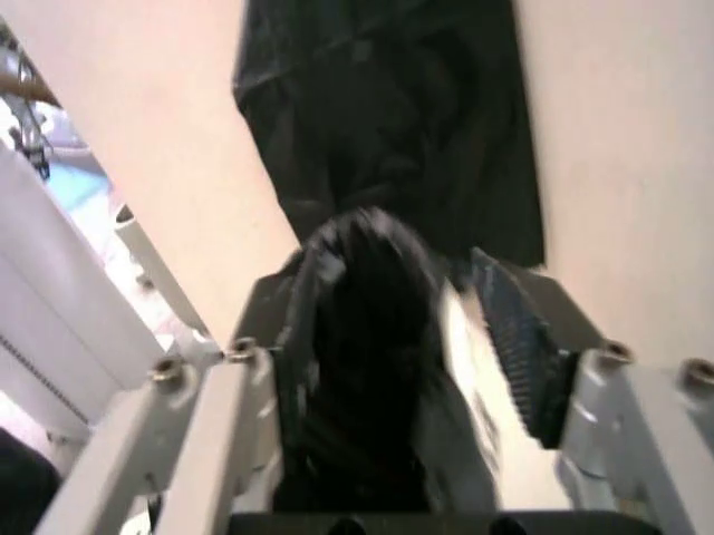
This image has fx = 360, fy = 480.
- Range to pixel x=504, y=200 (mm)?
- 382 millimeters
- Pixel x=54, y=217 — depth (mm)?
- 1058 millimeters
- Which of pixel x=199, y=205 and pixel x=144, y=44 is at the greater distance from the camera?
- pixel x=199, y=205
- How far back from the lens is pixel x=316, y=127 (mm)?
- 407 millimeters
